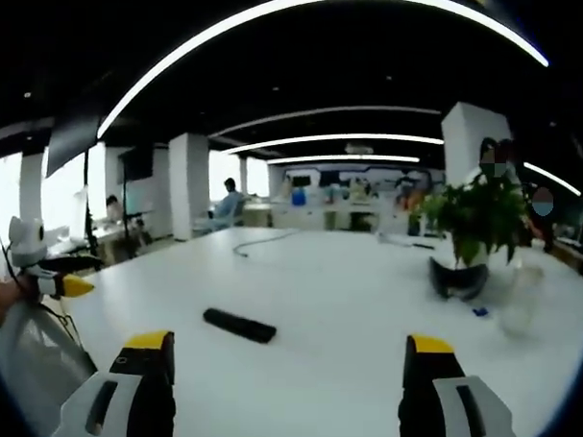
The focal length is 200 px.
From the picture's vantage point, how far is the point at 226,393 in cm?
17.1

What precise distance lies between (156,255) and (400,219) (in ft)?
8.37

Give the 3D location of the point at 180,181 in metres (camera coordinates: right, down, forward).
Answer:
(-2.219, -0.797, 3.601)

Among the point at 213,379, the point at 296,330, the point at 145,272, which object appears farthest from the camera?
the point at 145,272

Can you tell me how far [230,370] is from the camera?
214 mm

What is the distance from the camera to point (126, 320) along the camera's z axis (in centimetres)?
28.2

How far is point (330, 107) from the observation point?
3.03 meters

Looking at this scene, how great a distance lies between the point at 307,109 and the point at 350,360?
11.794ft

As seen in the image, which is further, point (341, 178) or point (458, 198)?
point (341, 178)

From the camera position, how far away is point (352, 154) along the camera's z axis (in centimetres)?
501.0

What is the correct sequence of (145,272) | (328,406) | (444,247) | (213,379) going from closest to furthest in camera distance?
(328,406), (213,379), (145,272), (444,247)

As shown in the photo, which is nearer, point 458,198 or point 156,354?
point 156,354

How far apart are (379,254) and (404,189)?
104.76 inches

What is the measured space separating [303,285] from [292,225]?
7.833ft

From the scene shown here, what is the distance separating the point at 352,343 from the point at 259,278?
0.33 meters

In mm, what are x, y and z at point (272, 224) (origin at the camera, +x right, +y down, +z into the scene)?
(-292, 88, 3084)

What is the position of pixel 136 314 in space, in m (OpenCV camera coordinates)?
(-0.339, 0.200, 0.310)

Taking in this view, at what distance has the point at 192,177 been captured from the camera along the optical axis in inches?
143.43

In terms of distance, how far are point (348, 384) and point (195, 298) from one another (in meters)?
0.38

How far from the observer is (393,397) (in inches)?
5.85

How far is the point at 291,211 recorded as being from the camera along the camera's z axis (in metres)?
2.89

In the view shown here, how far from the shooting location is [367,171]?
481.0cm
